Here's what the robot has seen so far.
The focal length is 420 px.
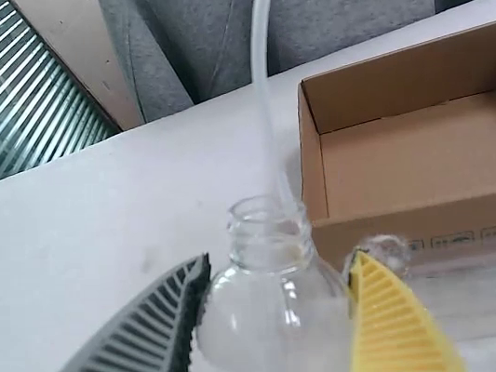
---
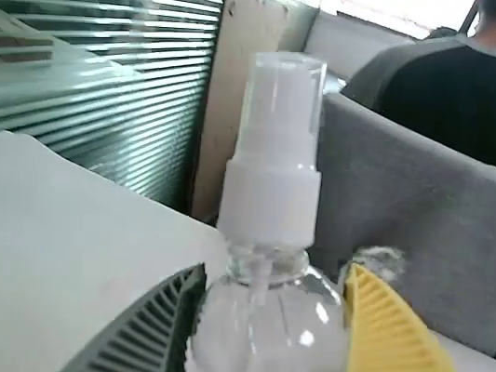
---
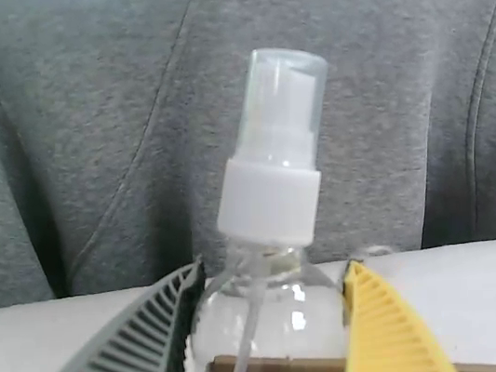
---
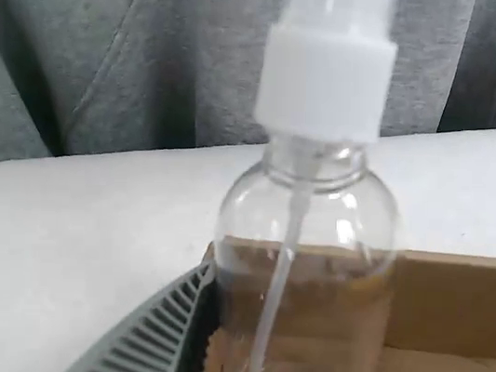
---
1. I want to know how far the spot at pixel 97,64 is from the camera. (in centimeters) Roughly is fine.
28
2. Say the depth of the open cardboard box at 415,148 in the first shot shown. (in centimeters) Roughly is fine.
31
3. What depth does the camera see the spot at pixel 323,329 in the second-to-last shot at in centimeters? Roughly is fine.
10
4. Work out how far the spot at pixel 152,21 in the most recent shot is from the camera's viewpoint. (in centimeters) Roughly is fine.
26
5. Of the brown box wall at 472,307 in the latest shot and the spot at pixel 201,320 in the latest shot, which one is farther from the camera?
brown box wall at 472,307 in the latest shot
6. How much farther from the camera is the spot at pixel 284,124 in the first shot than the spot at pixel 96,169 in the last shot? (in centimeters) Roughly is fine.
14
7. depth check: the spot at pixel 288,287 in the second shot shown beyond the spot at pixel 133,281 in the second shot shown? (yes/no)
no
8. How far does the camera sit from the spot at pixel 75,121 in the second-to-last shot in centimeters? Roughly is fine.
29
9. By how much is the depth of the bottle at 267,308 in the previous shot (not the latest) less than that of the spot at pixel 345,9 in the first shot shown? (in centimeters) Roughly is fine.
34
